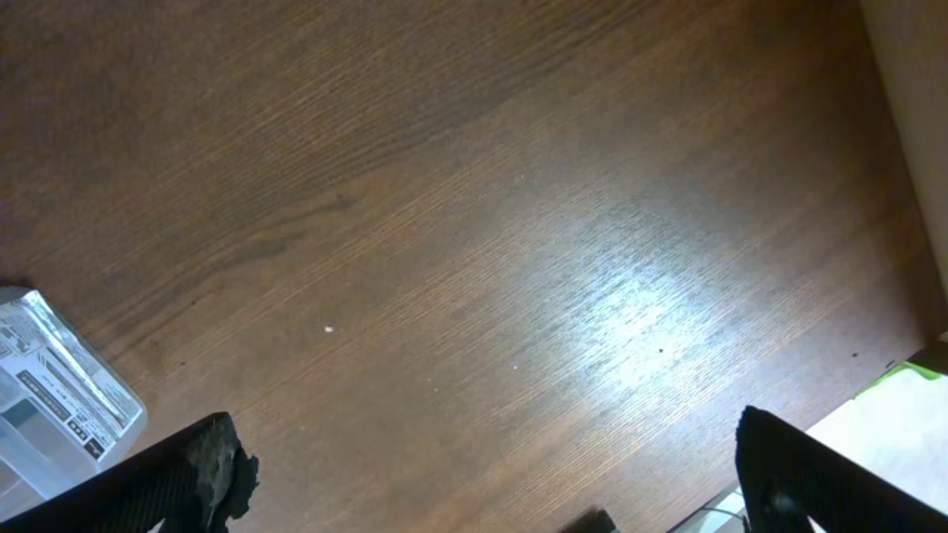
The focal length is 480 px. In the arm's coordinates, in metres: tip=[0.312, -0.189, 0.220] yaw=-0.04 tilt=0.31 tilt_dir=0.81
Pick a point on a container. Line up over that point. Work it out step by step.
Container: at (74, 415)
Going straight down, the gripper lands at: (398, 251)
Gap right in the picture ≈ -0.168 m
Gap up in the picture ≈ -0.071 m
Picture right, in the arm's axes = (cos(yaw), sin(yaw)) = (cos(-0.04), sin(-0.04)) = (0.999, -0.040)
Picture up, in the arm's axes = (-sin(yaw), cos(yaw)) = (0.040, 0.999)
Move = gap right × picture right + gap up × picture up = -0.168 × (0.999, -0.040) + (-0.071) × (0.040, 0.999) = (-0.171, -0.064) m
Goal = tip + move = (0.312, -0.189) + (-0.171, -0.064) = (0.141, -0.253) m
Length of the move = √((-0.171)² + (-0.064)²) = 0.183 m
Lined up before moving (within 0.02 m)? 0.183 ≥ 0.02, so no
